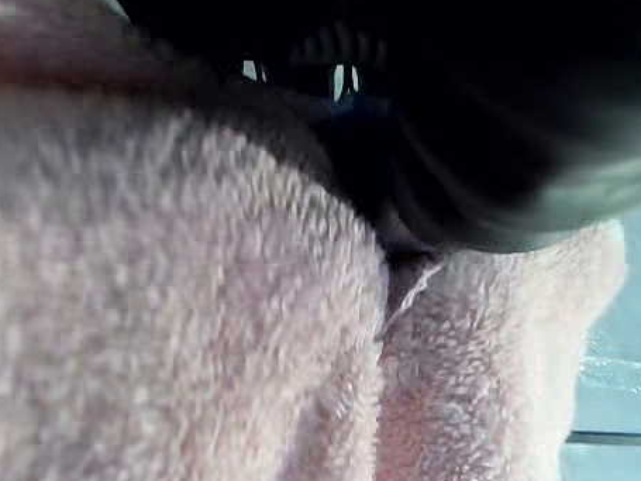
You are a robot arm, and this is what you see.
closer to camera (the spot at 627,470 vs the spot at 104,313): spot at 104,313
the spot at 120,217 to the spot at 147,193 dist (cm): 0.6
depth to the spot at 147,193 (cm): 8.0
the spot at 69,154 observed depth (cm): 7.5
